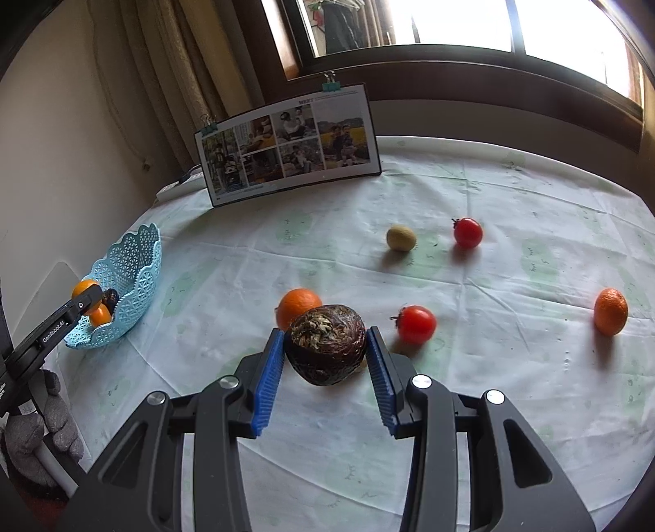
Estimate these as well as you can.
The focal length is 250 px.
Relative to the dark wrinkled fruit at (x=326, y=344), how far back does the tablecloth at (x=512, y=368) sit? No need to be exact. 2 centimetres.
Relative to point (x=203, y=445), how far back does point (x=360, y=392) sit? No need to be exact. 10 centimetres.
Relative to point (x=438, y=409), how far back does point (x=244, y=258) sit? No need to be exact. 22 centimetres.
Relative to point (x=319, y=378), how far back does point (x=319, y=215) sit? No need to be exact. 20 centimetres.
Give me the depth of point (x=297, y=103). No need to be exact. 31 centimetres.
Could you tell me how far apart the dark wrinkled fruit at (x=326, y=344) and the tablecloth at (x=512, y=368) really are? No need to be exact. 13 centimetres.
